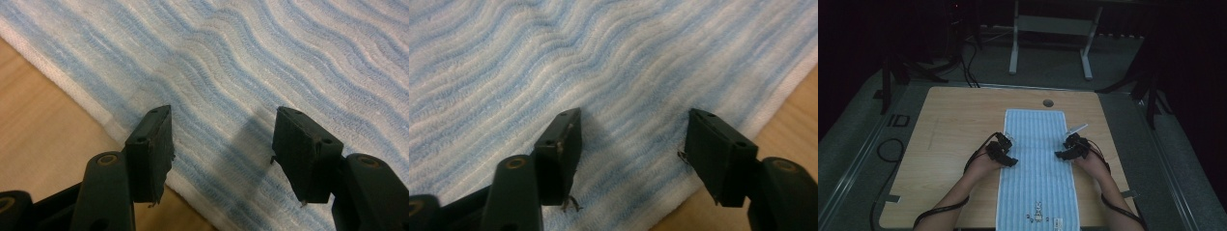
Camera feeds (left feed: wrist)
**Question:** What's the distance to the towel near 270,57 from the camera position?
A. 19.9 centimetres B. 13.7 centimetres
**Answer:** B

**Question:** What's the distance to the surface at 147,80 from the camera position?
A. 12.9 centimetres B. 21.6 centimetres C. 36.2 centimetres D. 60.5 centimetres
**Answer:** A

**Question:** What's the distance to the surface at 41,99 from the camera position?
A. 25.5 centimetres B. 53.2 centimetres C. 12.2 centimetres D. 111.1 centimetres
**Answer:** C

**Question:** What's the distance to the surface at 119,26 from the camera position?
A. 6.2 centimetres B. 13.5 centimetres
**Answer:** B

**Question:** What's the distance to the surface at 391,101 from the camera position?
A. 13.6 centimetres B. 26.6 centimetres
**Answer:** A

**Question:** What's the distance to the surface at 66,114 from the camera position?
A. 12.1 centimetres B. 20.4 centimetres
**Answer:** A

